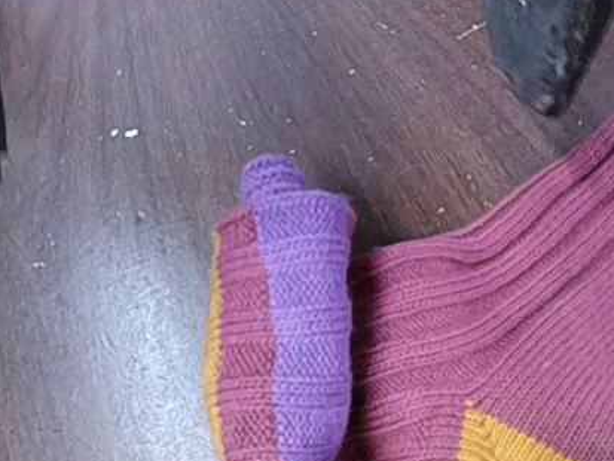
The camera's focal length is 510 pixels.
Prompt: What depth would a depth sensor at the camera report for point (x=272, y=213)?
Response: Relative to the camera, point (x=272, y=213) sits at a depth of 4 inches.

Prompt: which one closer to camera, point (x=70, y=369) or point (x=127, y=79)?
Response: From the camera's viewpoint, the closer of point (x=70, y=369) and point (x=127, y=79) is point (x=70, y=369).

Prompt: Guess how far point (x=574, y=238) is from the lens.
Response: From where the picture was taken, point (x=574, y=238) is about 4 inches away.

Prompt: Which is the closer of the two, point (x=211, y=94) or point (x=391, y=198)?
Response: Comparing point (x=211, y=94) with point (x=391, y=198), the nearer to the camera is point (x=391, y=198).

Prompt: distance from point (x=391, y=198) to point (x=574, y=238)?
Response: A string stretched from point (x=391, y=198) to point (x=574, y=238) would measure 2 inches.

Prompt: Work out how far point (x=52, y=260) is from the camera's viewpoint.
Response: From the lens, point (x=52, y=260) is about 5 inches away.

